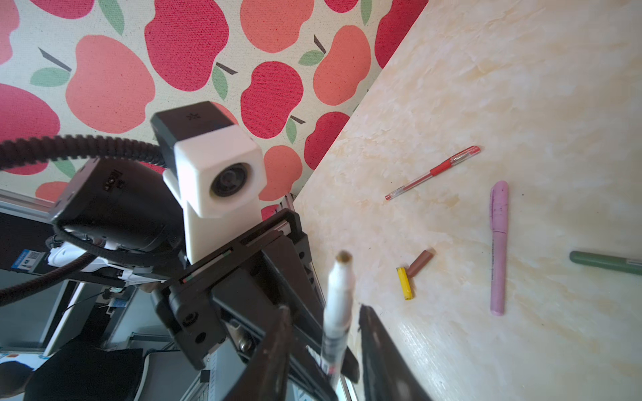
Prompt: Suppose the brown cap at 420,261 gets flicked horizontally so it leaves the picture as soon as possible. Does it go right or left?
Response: right

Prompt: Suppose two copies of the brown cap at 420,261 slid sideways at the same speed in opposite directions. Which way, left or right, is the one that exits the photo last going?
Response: left

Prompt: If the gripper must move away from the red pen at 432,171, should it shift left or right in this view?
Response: left

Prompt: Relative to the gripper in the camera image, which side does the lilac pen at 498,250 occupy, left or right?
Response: right

